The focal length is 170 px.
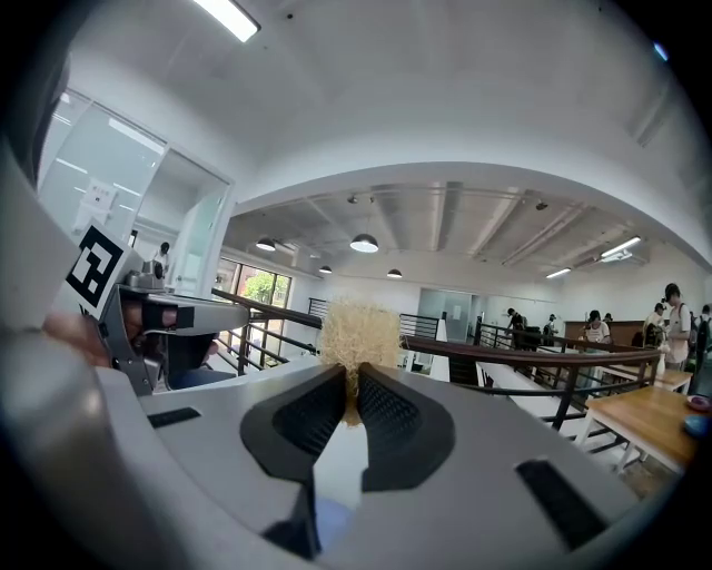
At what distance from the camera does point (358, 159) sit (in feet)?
4.047

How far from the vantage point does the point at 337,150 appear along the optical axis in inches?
53.76

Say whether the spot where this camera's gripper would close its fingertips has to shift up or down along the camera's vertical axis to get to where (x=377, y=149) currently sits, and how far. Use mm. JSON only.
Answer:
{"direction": "up", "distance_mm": 1174}

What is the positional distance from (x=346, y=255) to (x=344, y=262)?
1.042ft

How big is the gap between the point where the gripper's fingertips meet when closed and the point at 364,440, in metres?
0.489

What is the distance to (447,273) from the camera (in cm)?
622.9

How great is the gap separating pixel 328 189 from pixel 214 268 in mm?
1695

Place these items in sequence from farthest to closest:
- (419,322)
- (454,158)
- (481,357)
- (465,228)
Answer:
(419,322)
(465,228)
(454,158)
(481,357)

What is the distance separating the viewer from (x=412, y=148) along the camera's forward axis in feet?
3.501

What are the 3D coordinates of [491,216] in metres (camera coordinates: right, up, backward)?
(3.471, 1.735, -3.492)

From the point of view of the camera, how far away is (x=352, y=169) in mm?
1230

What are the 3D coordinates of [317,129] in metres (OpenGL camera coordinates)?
(-0.478, 1.896, -1.616)

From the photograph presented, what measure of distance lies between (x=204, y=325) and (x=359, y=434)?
52.2 cm

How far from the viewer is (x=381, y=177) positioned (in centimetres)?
124.6

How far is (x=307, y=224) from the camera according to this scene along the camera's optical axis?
559.9 cm

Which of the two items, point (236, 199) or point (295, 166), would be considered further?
point (236, 199)

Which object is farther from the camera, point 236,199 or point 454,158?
point 236,199

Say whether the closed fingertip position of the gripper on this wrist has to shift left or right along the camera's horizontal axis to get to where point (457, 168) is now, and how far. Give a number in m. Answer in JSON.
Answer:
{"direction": "right", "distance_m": 0.736}

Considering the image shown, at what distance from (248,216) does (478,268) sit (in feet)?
28.306

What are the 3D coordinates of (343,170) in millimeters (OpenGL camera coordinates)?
(-112, 953, -1265)

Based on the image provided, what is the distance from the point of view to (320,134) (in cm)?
156.0

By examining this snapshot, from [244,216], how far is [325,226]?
2.743m

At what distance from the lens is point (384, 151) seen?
1.153m

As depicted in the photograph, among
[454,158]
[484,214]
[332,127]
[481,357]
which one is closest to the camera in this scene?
[481,357]

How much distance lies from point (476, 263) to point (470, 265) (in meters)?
0.294

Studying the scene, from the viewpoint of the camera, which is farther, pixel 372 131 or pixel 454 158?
pixel 372 131

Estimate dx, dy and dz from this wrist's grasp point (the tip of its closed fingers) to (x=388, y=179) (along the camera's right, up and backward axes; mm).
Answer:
(274, 914, -1146)
